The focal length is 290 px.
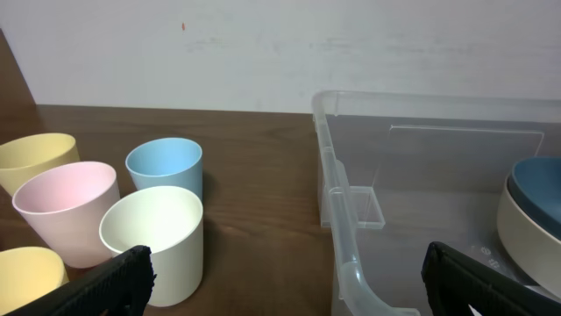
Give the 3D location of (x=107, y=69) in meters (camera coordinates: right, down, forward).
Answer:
(-0.349, -0.177, 0.562)

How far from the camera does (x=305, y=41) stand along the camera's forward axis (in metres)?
0.518

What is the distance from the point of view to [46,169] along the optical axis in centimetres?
28.7

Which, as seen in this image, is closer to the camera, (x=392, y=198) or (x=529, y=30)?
(x=392, y=198)

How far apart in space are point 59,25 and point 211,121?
0.326m

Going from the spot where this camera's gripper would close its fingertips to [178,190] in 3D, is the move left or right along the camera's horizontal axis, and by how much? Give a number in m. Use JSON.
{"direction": "left", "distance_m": 0.092}

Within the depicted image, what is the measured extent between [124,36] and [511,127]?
2.070 ft

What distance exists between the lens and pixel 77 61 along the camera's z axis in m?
0.556

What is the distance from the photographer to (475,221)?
0.345 meters

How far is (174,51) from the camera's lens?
53.7cm

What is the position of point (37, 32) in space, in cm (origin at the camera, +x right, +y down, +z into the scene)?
(-46.2, -23.6, 53.0)

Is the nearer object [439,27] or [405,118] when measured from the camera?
[405,118]

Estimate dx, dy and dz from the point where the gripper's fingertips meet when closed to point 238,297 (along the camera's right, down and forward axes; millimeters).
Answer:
(-39, 92, 162)

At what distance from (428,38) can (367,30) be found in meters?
0.111

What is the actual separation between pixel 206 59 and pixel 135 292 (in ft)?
1.715

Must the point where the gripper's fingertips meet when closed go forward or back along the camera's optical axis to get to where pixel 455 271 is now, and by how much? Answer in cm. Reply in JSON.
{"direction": "back", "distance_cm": 1.7}

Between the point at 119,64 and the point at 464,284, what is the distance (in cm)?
64.4

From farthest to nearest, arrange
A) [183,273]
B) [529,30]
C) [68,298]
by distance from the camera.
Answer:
[529,30]
[183,273]
[68,298]

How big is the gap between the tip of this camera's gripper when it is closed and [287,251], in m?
0.217

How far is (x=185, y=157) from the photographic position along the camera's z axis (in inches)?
12.99

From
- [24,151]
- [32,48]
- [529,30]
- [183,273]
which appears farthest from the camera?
[32,48]

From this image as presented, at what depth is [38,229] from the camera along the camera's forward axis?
9.42 inches

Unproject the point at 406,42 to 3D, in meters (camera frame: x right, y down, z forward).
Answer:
(0.225, -0.211, 0.513)

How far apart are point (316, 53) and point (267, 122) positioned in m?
0.158

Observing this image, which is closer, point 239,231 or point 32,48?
point 239,231

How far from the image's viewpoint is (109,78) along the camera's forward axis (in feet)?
1.879

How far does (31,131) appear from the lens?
1.685ft
